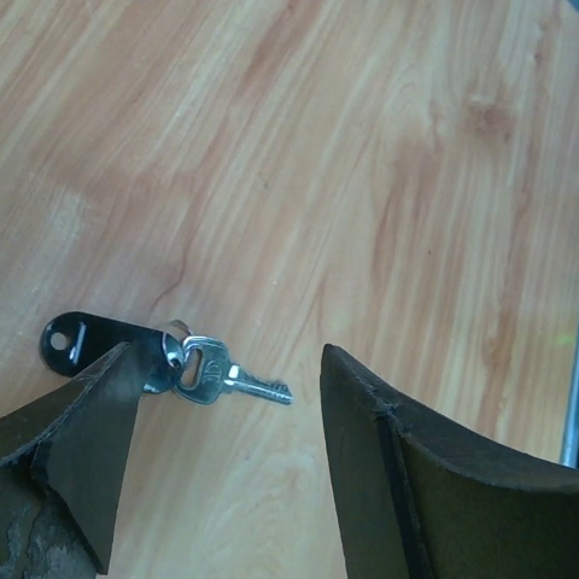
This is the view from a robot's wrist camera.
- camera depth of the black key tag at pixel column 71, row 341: 17.3 centimetres.
